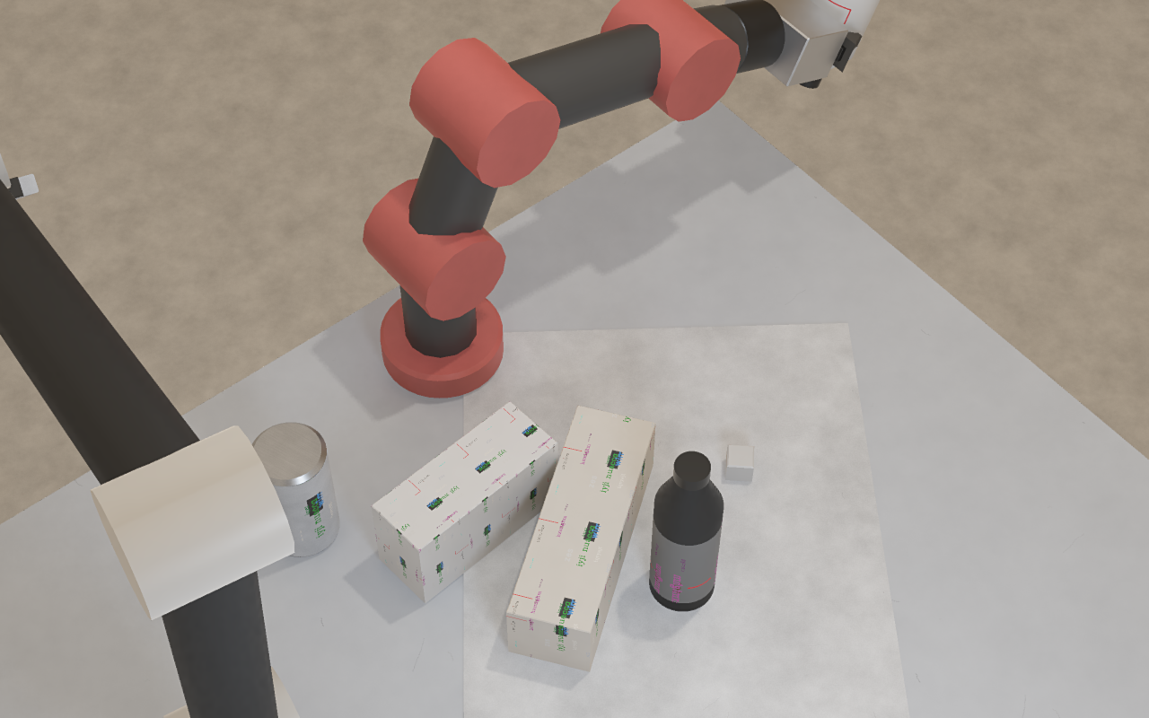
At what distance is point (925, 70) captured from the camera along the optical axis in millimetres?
3365

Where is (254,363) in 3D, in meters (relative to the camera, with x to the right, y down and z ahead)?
(-0.502, 0.006, 2.970)

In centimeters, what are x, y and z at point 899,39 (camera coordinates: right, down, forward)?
(58.5, -57.6, 341.2)

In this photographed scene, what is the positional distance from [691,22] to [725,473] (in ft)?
1.338

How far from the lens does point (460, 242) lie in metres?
1.643

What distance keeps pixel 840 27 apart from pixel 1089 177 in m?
1.527

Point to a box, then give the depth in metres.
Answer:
(465, 501), 1.609 metres

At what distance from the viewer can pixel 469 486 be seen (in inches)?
63.68

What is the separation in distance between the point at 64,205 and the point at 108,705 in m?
1.733

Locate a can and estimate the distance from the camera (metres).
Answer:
(302, 484), 1.588 metres

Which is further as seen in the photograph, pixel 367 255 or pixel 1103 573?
pixel 367 255

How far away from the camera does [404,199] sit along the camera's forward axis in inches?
65.89

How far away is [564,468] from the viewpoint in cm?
165.3

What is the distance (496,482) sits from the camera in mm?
1620

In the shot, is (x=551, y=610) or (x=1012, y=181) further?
(x=1012, y=181)

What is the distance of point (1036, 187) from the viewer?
10.488 feet

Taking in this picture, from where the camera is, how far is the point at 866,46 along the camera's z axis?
3.402 metres

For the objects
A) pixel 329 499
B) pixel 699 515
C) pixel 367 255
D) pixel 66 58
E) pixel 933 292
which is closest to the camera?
pixel 699 515

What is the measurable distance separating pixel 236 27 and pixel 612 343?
72.00 inches
